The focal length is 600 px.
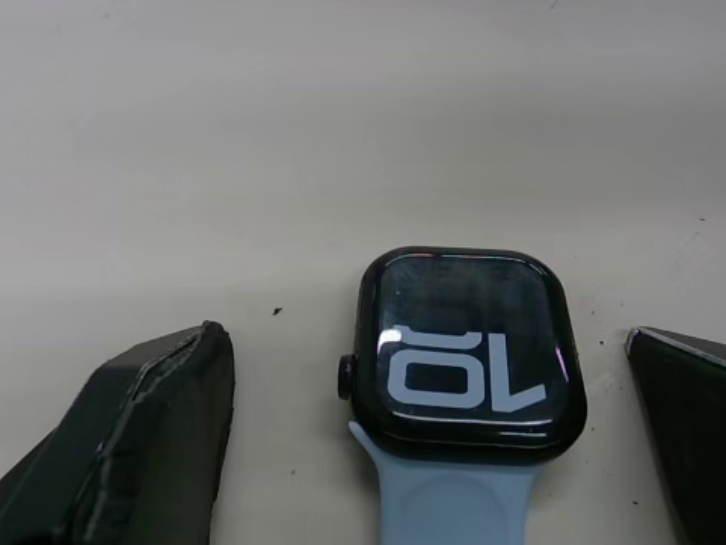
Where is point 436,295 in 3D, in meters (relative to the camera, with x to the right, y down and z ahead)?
(0.012, 0.004, 0.095)

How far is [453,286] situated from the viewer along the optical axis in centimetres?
9.6

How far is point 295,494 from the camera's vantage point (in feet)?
0.292

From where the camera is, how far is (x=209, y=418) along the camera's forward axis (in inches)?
3.22

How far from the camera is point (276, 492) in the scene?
0.089m

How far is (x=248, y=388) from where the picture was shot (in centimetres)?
9.9

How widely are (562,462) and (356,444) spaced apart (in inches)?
1.33

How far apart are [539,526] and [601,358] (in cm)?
3.3

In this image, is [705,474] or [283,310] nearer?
[705,474]

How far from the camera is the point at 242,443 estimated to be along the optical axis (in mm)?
94

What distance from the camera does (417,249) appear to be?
0.101 meters

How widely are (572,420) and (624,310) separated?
3.5 centimetres

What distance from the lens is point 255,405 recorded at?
97 mm

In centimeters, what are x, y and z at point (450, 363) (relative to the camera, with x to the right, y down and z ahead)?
(1.3, 1.4, 8.7)

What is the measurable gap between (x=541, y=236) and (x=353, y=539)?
68 mm

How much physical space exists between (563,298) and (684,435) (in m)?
0.028

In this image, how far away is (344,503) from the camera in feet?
0.290

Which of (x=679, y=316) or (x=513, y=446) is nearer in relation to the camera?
(x=513, y=446)

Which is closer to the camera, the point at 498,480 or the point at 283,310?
the point at 498,480

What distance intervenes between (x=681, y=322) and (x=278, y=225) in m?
0.079

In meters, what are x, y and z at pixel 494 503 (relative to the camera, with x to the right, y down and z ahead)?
(0.018, 0.033, 0.081)
